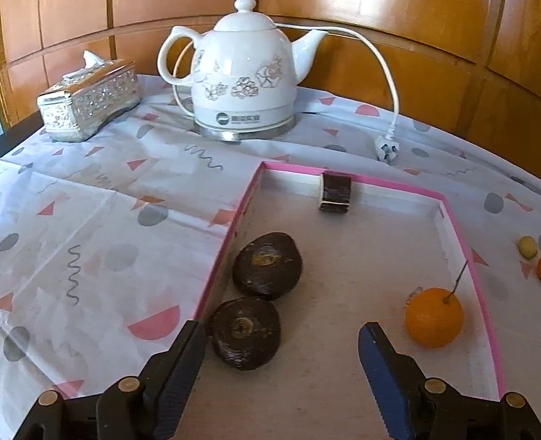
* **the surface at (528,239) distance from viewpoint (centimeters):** 25
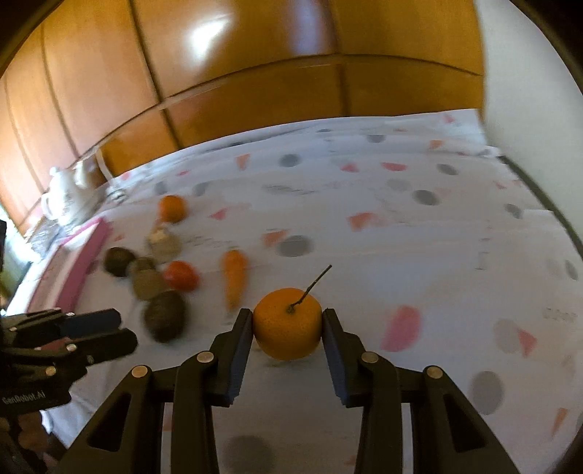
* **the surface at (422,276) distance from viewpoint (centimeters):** 15
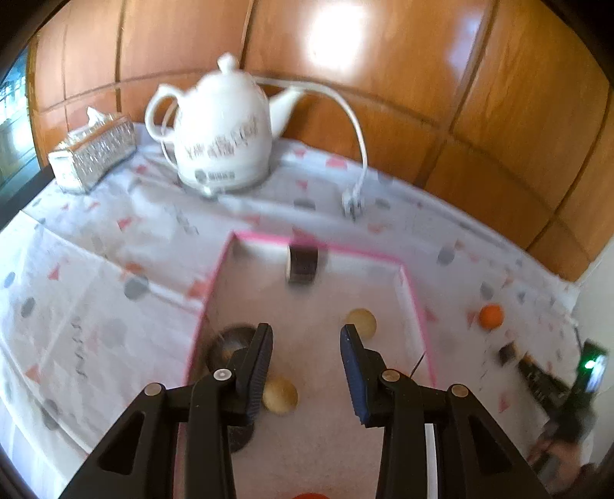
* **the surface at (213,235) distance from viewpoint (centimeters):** 25
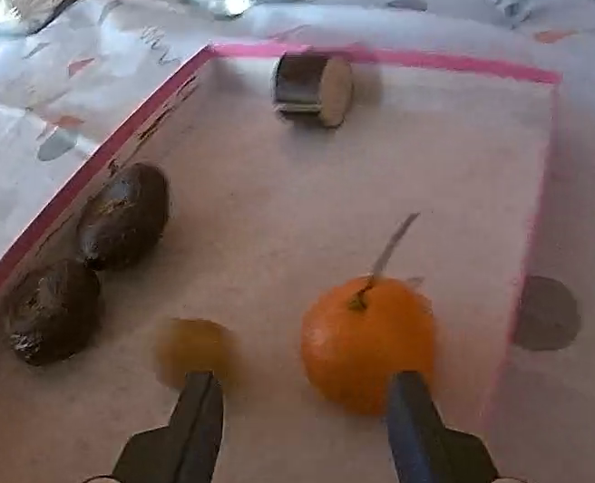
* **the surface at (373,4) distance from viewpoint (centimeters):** 35
